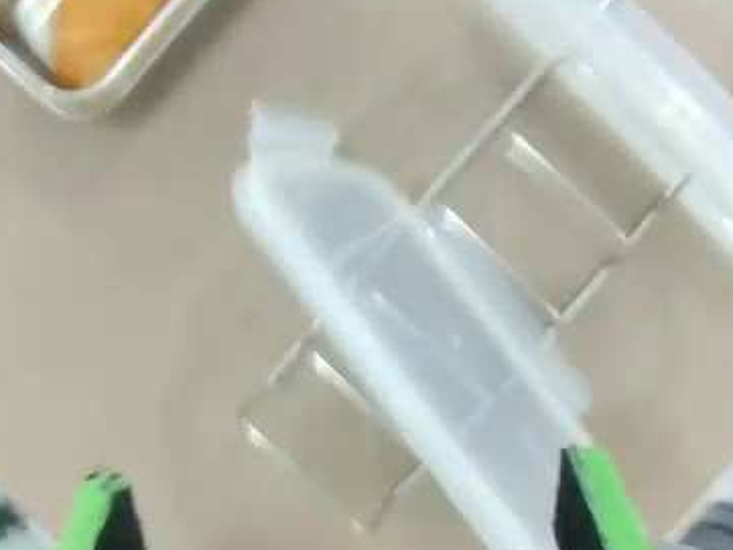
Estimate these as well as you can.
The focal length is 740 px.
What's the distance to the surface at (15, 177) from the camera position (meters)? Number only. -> 0.406
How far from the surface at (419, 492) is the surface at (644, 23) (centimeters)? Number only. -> 28.7
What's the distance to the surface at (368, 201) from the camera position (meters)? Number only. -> 0.368
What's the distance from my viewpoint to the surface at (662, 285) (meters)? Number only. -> 0.369
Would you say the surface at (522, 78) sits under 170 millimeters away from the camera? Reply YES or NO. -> NO
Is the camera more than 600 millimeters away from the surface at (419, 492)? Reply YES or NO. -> NO
